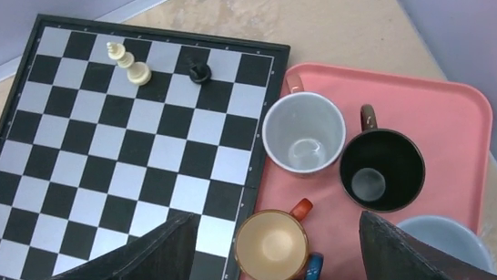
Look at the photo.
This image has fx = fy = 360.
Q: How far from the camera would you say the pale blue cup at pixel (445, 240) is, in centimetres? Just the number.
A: 27.8
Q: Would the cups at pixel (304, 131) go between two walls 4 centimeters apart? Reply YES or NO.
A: NO
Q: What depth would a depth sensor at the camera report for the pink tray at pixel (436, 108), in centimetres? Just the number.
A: 37.1
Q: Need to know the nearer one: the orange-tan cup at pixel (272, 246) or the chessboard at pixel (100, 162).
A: orange-tan cup
